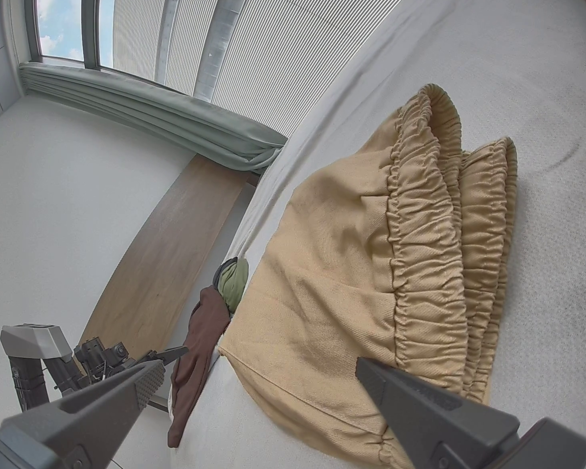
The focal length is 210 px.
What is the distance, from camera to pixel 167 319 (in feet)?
2.575

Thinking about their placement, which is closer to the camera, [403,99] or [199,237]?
[403,99]

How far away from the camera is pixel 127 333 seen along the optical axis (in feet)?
2.189

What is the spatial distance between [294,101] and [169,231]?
965 mm

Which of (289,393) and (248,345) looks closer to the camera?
(289,393)

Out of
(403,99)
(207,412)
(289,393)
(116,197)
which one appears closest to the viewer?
(289,393)

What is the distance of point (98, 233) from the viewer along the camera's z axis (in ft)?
2.632

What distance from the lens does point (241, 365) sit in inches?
6.22

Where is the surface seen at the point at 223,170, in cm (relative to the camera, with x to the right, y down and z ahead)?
(-44.2, -42.7, 128.5)

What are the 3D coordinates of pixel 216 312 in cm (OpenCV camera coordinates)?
(-17.6, 18.1, 43.9)

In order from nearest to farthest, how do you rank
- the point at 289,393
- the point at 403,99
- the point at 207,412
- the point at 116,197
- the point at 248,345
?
the point at 289,393 → the point at 248,345 → the point at 403,99 → the point at 207,412 → the point at 116,197

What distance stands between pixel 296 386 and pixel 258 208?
2.441 feet

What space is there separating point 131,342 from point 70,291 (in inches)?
16.66

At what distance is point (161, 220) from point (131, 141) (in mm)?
708

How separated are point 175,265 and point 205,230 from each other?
255mm

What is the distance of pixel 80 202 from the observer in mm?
805

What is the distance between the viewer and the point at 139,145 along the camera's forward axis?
1.124 m

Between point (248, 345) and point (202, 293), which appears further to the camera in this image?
point (202, 293)

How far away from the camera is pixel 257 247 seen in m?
0.521

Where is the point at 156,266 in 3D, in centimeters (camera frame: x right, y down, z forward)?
(-66.2, 14.5, 86.2)

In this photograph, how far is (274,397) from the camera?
117mm

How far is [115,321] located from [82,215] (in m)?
0.640

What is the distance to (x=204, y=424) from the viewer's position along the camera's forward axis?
9.13 inches
